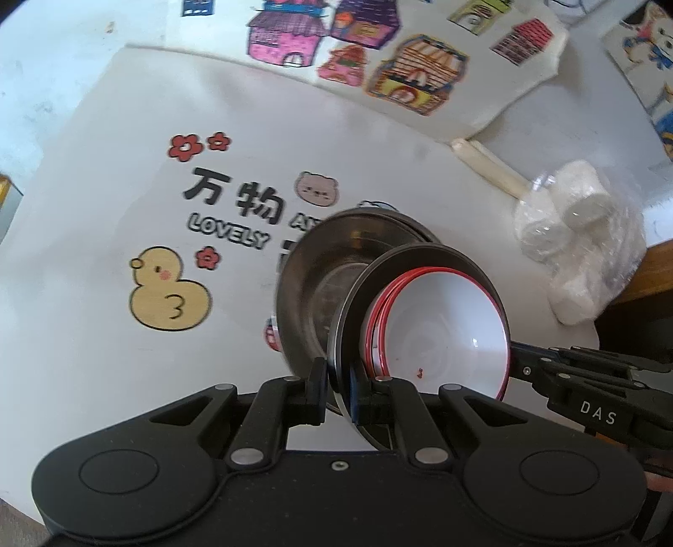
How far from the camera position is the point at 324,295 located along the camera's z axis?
0.23m

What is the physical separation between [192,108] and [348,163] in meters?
0.17

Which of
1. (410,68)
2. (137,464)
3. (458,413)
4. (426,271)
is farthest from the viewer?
(410,68)

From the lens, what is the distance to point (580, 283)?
0.32 metres

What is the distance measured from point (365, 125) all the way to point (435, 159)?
94mm

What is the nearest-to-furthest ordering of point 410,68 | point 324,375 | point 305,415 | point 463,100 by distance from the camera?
point 305,415 < point 324,375 < point 410,68 < point 463,100

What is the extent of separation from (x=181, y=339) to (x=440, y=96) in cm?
35.1

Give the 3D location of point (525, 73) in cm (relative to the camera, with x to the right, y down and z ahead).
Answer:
(19.4, -22.7, 22.7)

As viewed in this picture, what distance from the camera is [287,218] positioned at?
0.860 ft

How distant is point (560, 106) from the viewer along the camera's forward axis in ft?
0.81

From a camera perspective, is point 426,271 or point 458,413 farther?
point 426,271

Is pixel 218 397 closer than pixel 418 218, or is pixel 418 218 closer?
pixel 218 397

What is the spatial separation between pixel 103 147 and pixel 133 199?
0.237 feet

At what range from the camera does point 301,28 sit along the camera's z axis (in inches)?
9.09

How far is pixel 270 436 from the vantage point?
6.6 cm

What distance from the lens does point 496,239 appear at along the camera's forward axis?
354mm

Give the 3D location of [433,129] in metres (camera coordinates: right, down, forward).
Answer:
(0.114, -0.197, 0.337)

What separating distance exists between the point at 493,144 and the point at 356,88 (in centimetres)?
18.9

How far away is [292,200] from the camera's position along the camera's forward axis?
0.27 metres

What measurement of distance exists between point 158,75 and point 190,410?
34.3 centimetres

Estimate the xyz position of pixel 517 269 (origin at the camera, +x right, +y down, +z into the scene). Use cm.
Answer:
(22.8, -2.9, 35.8)

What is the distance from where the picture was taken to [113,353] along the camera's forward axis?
7.45 inches

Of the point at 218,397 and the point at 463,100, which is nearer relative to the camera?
the point at 218,397
